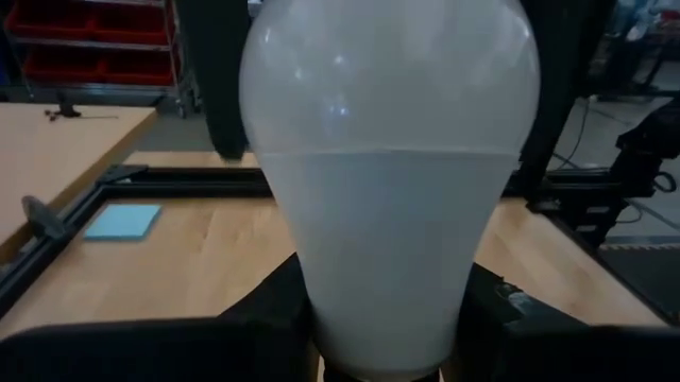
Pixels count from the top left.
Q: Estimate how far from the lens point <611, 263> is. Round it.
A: About 50 centimetres
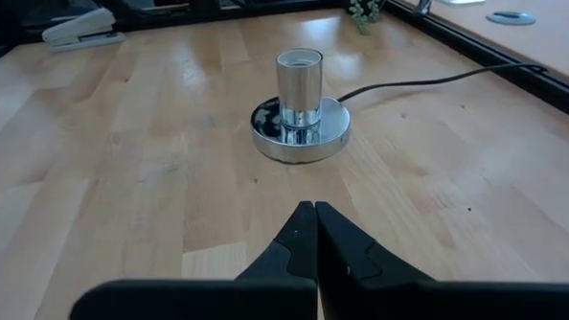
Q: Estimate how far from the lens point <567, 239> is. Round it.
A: About 21 centimetres
